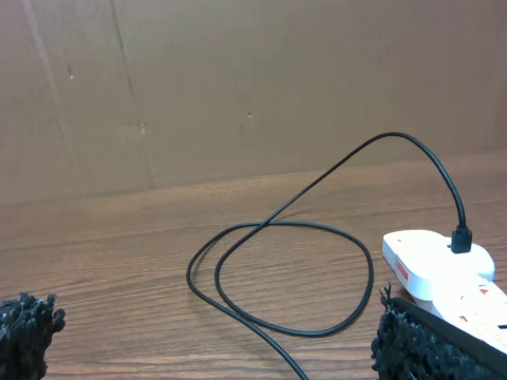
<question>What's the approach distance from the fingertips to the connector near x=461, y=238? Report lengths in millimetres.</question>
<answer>170 millimetres.</answer>
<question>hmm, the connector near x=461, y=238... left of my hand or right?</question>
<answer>Right.</answer>
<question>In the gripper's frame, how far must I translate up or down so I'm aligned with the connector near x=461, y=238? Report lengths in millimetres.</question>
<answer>Down: 84 millimetres.</answer>
